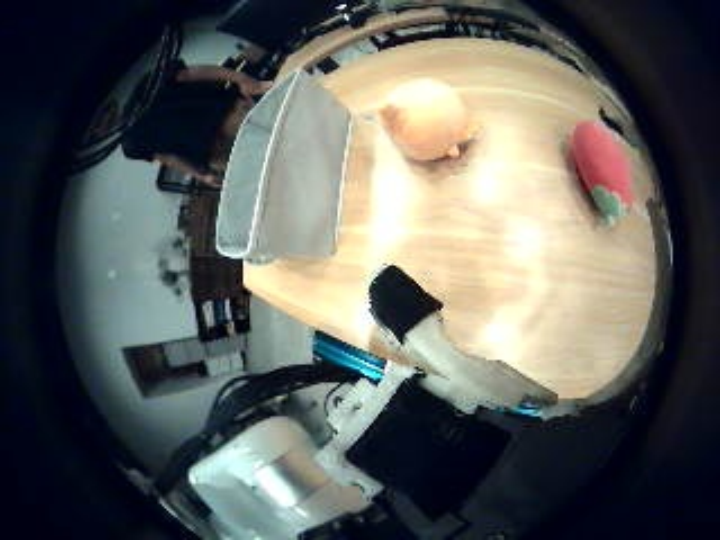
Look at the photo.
(1) For this image, is the camera closer to the point at [361, 194] or not, when compared with the point at [257, 149]? (Y/N)
Solution: Y
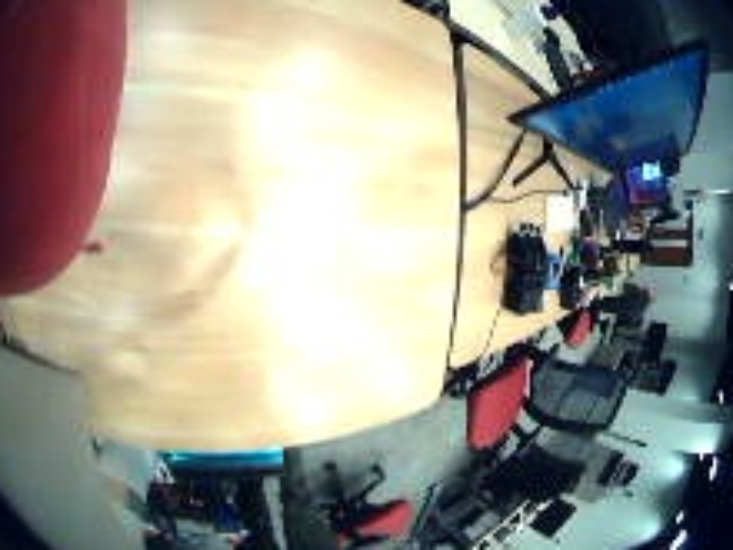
(2) For this image, is the camera closer to the point at [568, 78] or not, when compared with the point at [268, 338]? (Y/N)
Solution: N
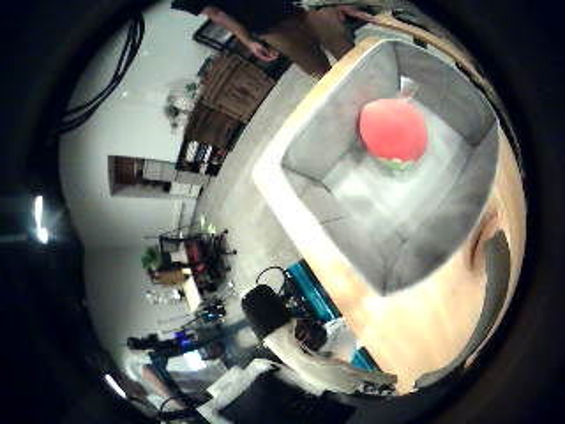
(3) For this image, is the camera closer to the point at [350, 264] or not, when compared with the point at [336, 212]? (Y/N)
Solution: Y
